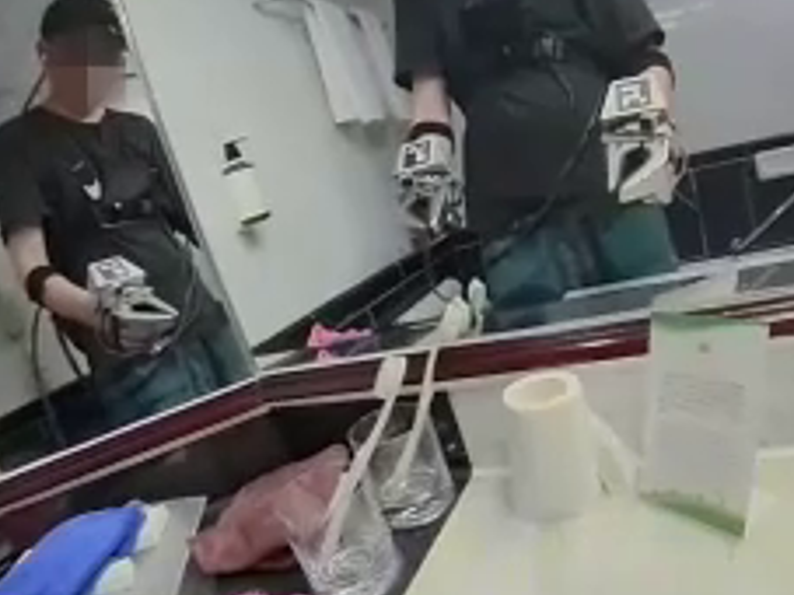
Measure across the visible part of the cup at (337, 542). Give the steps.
Actual size ≈ 7.1 cm
Edge pixels: (299, 557), (387, 523)
Apparent size = √((387 - 299)² + (557 - 523)²) = 94 px
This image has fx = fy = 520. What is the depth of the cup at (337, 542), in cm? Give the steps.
Distance = focal length · actual size / apparent size = 520 · 7.1 / 94 = 39.3 cm
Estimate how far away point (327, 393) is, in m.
0.56
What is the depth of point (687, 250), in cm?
228.3
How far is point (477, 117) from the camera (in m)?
0.97
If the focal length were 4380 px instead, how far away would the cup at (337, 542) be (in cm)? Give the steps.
Distance = focal length · actual size / apparent size = 4380 · 7.1 / 94 = 330.8 cm
